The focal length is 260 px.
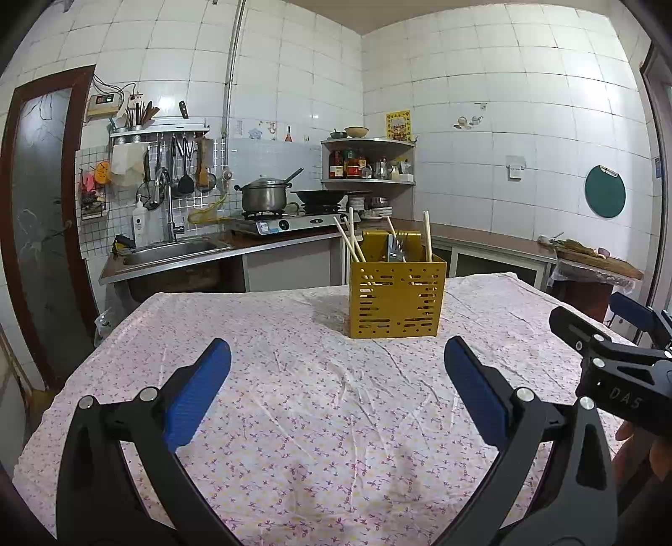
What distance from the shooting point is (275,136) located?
1.611 metres

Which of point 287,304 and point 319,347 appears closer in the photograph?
point 319,347

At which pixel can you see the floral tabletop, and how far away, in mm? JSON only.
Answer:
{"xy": [294, 399], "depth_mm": 277}

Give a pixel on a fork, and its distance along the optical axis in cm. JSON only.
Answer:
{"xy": [395, 252], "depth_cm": 43.3}

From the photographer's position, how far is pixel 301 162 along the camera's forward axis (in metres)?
1.821

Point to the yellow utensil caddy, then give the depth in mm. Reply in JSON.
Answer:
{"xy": [397, 298], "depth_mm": 398}

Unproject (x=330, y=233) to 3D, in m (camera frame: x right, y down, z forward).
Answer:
(-0.029, -0.184, 1.366)

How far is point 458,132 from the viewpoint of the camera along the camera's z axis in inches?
62.88

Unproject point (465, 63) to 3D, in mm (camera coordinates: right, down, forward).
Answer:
(1002, -1587, 1347)

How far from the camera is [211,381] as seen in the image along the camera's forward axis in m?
0.088

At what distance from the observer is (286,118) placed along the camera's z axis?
5.337 ft

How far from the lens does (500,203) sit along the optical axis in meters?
1.521

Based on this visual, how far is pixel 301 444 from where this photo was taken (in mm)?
213

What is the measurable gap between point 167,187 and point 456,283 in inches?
53.33

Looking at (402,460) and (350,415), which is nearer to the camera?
(402,460)

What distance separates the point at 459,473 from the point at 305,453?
14.9cm

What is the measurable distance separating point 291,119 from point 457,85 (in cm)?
131.3

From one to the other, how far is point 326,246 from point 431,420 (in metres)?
1.265

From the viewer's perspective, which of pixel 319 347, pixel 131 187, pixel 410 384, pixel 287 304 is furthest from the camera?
pixel 131 187

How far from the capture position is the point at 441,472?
0.555 ft
